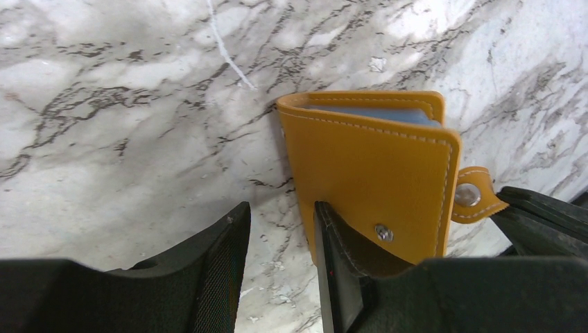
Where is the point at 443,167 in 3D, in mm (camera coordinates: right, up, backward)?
(49, 1, -100)

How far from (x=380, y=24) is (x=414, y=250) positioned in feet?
0.368

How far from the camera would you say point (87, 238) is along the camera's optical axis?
5.00 inches

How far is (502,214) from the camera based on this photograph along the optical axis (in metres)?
0.119

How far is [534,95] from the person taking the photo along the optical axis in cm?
25.0

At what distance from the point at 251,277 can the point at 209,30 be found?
13.5 cm

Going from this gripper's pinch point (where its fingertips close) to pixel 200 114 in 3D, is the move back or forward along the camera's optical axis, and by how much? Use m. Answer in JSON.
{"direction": "back", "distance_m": 0.020}

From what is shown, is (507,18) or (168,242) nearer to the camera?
(168,242)

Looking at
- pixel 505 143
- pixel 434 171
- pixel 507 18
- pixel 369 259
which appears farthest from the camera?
pixel 505 143

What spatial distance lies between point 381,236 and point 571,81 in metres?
0.274

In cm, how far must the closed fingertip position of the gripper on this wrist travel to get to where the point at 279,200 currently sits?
1.8

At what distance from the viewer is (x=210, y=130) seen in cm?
13.4

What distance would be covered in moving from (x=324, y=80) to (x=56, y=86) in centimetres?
11.0

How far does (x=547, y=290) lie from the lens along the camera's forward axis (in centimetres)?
3.2

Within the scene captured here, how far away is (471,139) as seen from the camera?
232 millimetres

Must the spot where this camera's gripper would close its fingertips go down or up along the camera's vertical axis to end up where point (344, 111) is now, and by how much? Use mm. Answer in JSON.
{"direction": "up", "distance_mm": 46}

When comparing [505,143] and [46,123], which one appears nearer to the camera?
[46,123]

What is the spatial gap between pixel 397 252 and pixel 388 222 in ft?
0.052

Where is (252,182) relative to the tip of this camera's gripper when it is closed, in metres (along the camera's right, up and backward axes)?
(-0.015, 0.012, -0.005)

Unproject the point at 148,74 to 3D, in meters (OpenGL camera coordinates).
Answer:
(-0.057, 0.037, -0.114)

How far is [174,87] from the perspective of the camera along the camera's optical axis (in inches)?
4.73

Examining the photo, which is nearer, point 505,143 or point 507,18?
point 507,18

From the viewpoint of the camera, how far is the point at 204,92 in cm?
12.6

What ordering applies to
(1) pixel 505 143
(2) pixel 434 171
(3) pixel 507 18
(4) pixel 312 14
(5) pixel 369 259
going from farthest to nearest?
(1) pixel 505 143 > (3) pixel 507 18 > (4) pixel 312 14 > (2) pixel 434 171 > (5) pixel 369 259

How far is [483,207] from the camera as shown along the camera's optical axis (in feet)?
0.392

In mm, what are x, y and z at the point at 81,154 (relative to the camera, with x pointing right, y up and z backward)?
(-82, 6, -114)

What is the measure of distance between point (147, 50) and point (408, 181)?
0.109m
